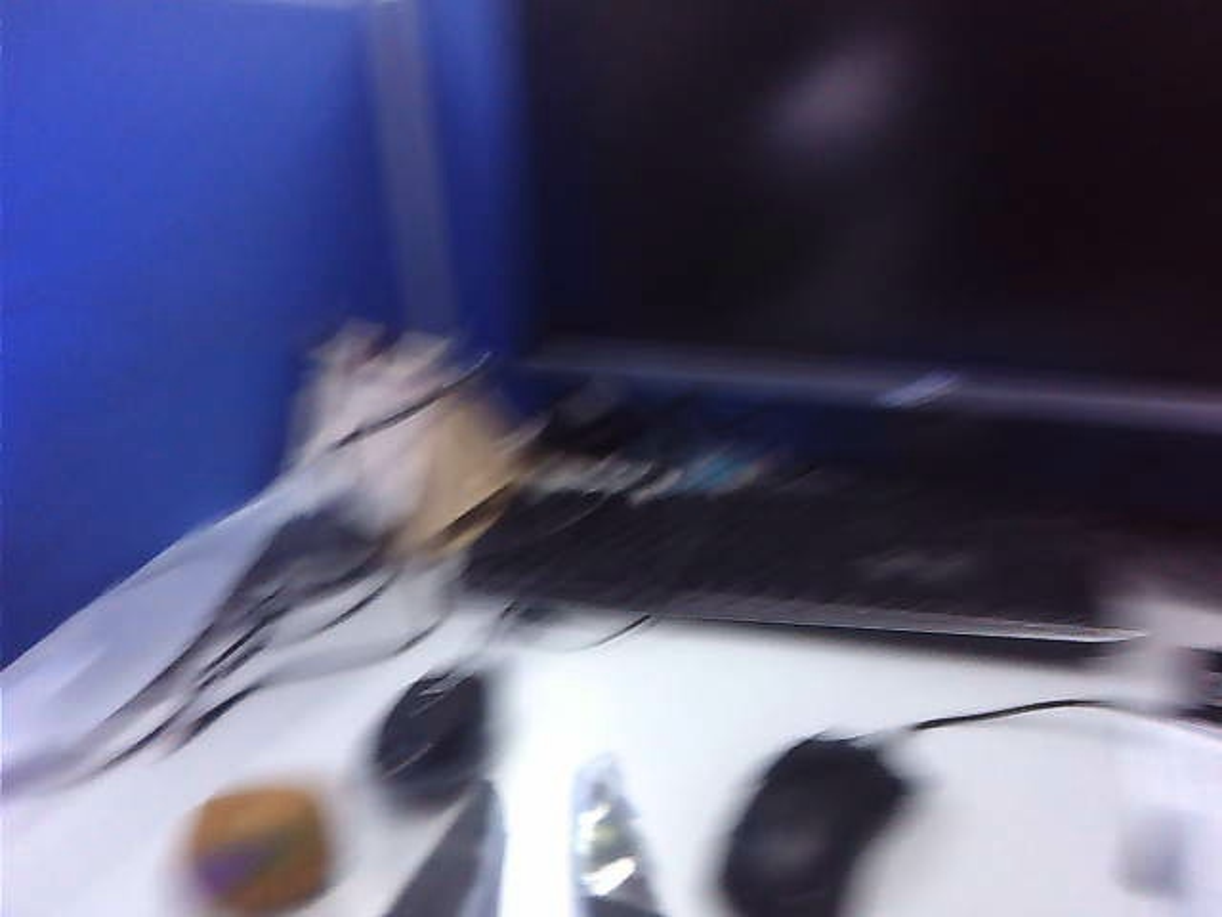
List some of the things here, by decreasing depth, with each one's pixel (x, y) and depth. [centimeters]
- black keyboard: [875, 556]; 55.5 cm
- black computer monitor: [995, 207]; 48.8 cm
- black cable: [1165, 715]; 45.9 cm
- black computer mouse: [432, 742]; 42.2 cm
- orange round object: [254, 851]; 37.2 cm
- black computer mouse: [795, 849]; 36.5 cm

